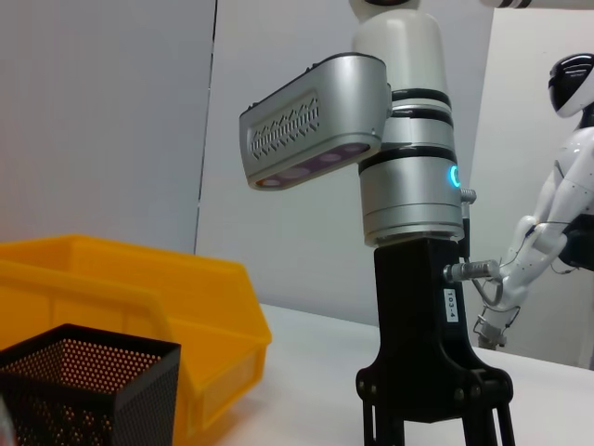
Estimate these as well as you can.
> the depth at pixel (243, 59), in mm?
863 mm.
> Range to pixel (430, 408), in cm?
31.5 cm.
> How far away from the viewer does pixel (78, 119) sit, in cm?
61.3 cm.
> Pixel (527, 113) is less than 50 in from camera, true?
No.
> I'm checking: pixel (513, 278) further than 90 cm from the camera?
Yes.
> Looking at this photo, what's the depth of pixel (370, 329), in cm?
79.6 cm.
